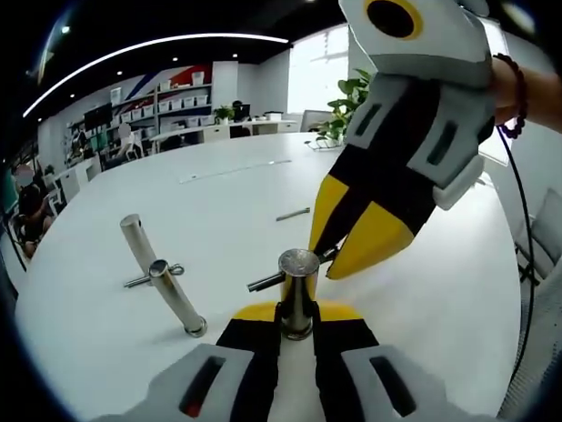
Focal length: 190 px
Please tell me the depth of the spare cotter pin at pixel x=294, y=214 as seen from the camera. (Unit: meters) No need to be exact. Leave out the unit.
0.26
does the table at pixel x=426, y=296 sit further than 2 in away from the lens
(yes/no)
yes
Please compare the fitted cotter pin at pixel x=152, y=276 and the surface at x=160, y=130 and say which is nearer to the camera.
fitted cotter pin at pixel x=152, y=276
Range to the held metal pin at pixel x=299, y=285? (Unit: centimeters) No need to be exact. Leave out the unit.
9
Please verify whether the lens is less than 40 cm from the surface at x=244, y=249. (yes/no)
yes
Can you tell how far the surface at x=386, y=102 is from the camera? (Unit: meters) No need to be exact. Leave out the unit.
0.09
